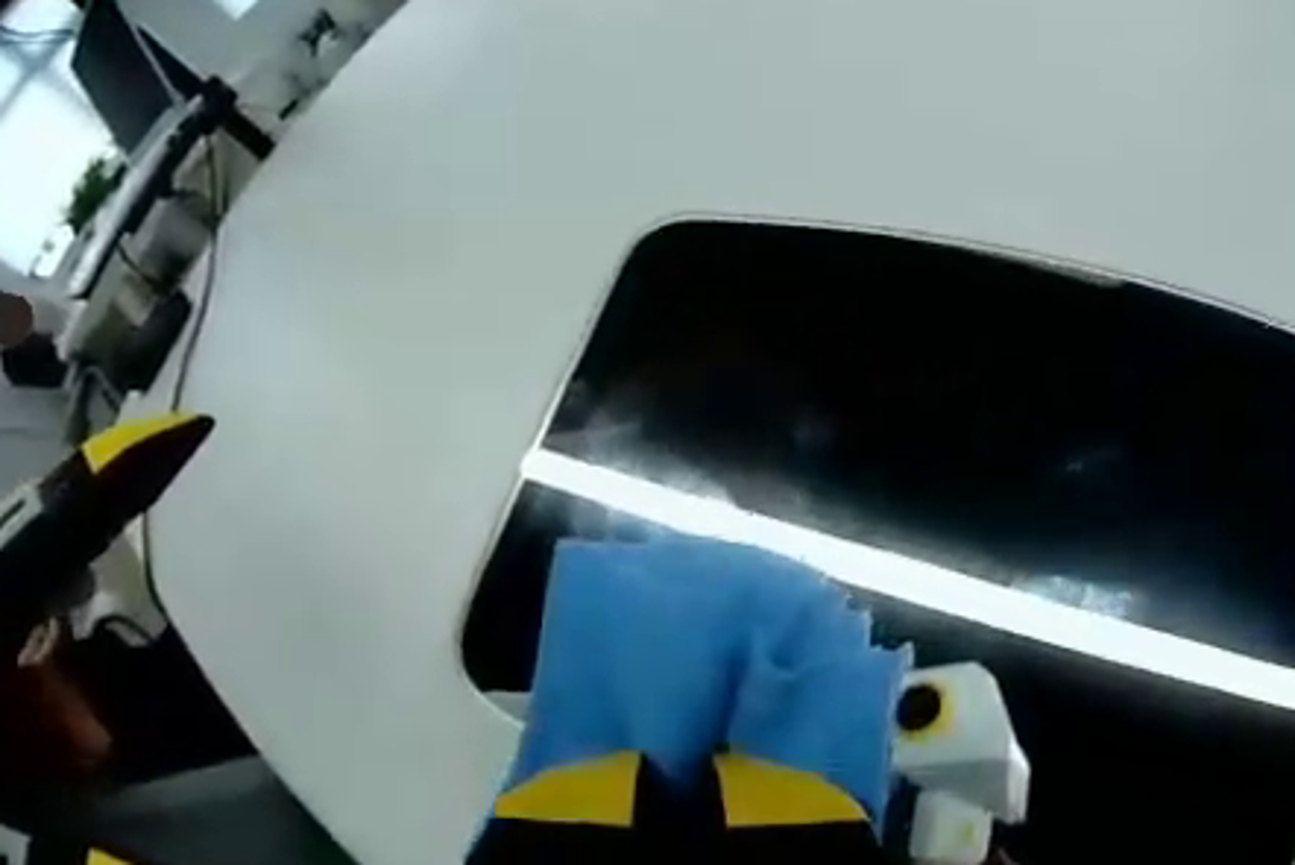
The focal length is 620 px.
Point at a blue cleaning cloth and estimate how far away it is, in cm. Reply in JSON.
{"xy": [687, 649], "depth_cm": 11.2}
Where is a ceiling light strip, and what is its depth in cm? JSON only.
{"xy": [862, 567], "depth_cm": 13.2}
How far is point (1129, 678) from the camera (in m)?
0.097
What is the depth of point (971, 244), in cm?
14.7
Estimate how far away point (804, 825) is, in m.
0.081
